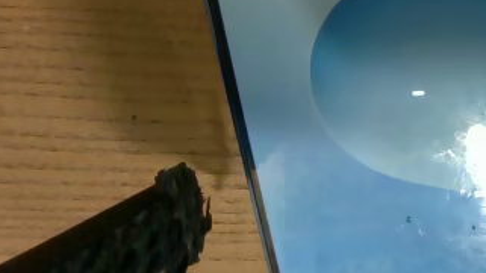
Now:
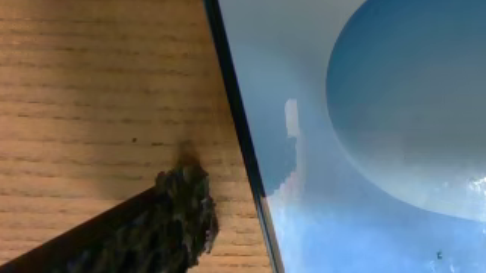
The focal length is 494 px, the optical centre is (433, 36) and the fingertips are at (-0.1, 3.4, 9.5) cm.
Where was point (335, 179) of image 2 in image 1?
[317, 152]
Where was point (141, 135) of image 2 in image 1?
[140, 113]
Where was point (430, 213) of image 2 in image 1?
[401, 181]
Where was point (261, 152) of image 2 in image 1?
[251, 129]
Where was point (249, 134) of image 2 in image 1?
[241, 113]
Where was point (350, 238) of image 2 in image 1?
[329, 204]
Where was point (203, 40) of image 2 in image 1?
[201, 29]
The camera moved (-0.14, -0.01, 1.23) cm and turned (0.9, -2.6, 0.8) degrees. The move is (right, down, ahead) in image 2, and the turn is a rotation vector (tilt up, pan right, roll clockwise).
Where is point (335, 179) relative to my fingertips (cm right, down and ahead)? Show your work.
Match in image 1: (317, 152)
Lens distortion: small
Without the rotation = (317, 152) rotated by (-0.9, 2.6, -0.8) degrees = (342, 161)
Parallax in y = 161 − 179 = -18 px
Pixels from centre = 161 − 36 = 125 px
Depth = (focal length × move down − pixels from centre × move ahead) ÷ parallax = (494 × (-0.01) − 125 × 1.23) ÷ (-18) = (-4.94 − 153.75) ÷ (-18) = -158.69 ÷ (-18) = 8.8 cm
Right of the camera = (x − centre x) × depth ÷ focal length = (335 − 433) × 8.8 ÷ 494 = -1.7 cm
Down from the camera = (y − centre y) × depth ÷ focal length = (179 − 36) × 8.8 ÷ 494 = 2.5 cm
From the fingertips = (right, down, depth) − fingertips = (-1.7, 2.5, 8.8) − (-0.1, 3.4, 9.5) = (-1.6, -0.9, -0.7) cm
If I closed now, would that point be between the fingertips? maybe
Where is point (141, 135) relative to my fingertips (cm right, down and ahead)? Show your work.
Match in image 1: (140, 113)
Lens distortion: small
Without the rotation = (140, 113) rotated by (-0.9, 2.6, -0.8) degrees = (170, 123)
Parallax in x = 170 − 141 = 29 px
Pixels from centre = 170 − 433 = -263 px
Depth = (focal length × move right − pixels from centre × move ahead) ÷ parallax = (494 × (-0.14) − (-263) × 1.23) ÷ 29 = (-69.16 − (-323.49)) ÷ 29 = 254.33 ÷ 29 = 8.8 cm
Right of the camera = (x − centre x) × depth ÷ focal length = (141 − 433) × 8.8 ÷ 494 = -5.2 cm
Down from the camera = (y − centre y) × depth ÷ focal length = (135 − 36) × 8.8 ÷ 494 = 1.8 cm
From the fingertips = (right, down, depth) − fingertips = (-5.2, 1.8, 8.8) − (-0.1, 3.4, 9.5) = (-5.1, -1.6, -0.7) cm
If I closed now, would that point be between the fingertips? no
